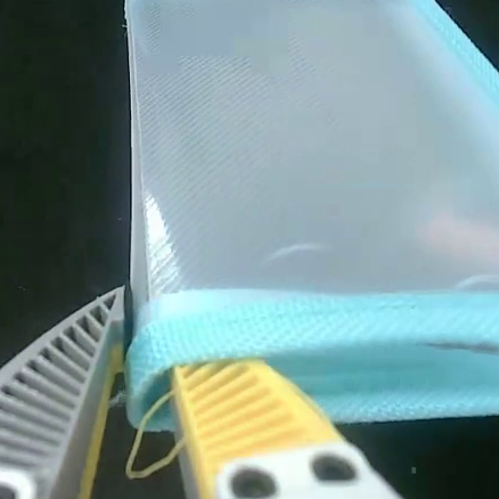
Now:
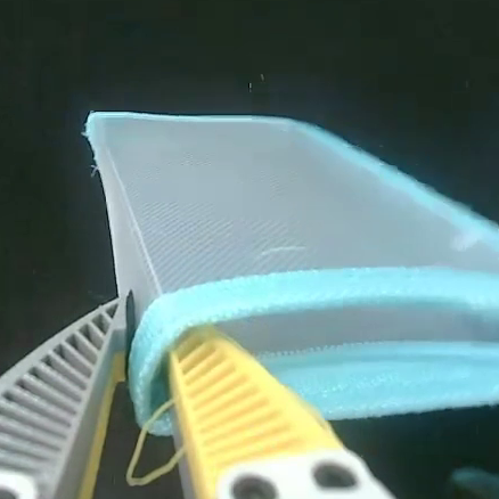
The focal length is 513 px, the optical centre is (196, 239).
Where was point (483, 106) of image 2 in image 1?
out of view
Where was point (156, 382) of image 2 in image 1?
on the gripper
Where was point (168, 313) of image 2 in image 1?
moved
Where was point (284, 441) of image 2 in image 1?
on the gripper
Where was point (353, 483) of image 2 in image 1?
on the gripper
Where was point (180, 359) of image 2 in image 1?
moved
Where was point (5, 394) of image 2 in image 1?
on the gripper
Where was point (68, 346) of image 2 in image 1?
on the gripper
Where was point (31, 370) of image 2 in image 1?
on the gripper
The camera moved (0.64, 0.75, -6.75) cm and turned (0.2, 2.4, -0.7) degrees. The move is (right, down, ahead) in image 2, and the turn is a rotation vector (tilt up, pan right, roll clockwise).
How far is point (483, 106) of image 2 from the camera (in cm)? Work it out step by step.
Same point in image 1: out of view, so can't triangulate
Estimated depth ≈ 31.1 cm
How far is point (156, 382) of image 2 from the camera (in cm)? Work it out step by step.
Same point in image 1: it moves with the camera, so can't triangulate
Estimated depth ≈ 10.5 cm
